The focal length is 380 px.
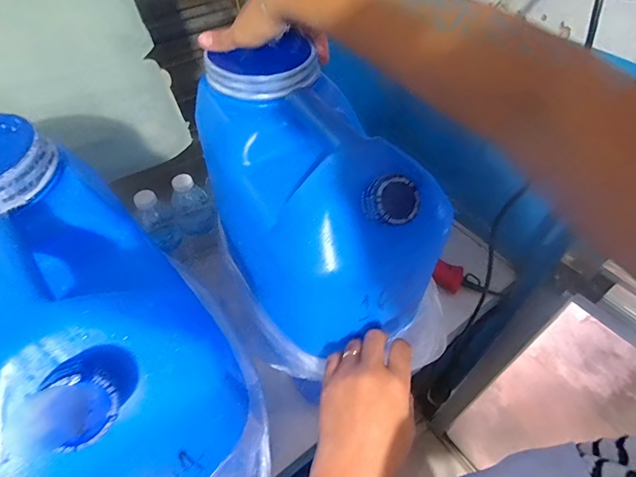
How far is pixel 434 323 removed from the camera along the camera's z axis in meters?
0.472

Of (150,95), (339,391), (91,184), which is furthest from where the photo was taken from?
(150,95)

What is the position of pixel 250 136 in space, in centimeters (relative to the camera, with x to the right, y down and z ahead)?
(-6.9, -10.4, 38.6)

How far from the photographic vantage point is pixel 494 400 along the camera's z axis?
1394mm

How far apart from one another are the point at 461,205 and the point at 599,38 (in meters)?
0.383

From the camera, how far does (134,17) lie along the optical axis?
460 millimetres

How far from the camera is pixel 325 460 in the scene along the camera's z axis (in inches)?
11.20

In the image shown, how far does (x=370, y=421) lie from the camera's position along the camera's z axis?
289mm

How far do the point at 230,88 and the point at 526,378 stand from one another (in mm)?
1573

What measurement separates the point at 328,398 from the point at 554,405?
1.493 m

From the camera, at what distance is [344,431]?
0.288m

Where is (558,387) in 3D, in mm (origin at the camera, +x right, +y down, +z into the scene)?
(927, 574, 1453)

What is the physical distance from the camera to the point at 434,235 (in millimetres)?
339

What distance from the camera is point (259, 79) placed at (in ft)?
1.207

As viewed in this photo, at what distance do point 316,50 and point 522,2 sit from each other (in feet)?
1.061

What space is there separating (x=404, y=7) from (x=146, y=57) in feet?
1.250

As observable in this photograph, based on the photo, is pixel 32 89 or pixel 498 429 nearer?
pixel 32 89

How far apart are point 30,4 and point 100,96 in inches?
4.50

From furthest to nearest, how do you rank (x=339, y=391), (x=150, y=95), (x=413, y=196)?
(x=150, y=95) > (x=339, y=391) > (x=413, y=196)

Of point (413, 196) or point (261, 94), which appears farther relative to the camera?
point (261, 94)

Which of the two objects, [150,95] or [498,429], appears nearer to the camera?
[150,95]

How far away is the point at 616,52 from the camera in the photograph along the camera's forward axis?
1.474 ft

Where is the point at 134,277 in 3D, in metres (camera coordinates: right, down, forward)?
(-0.171, 0.036, 0.351)
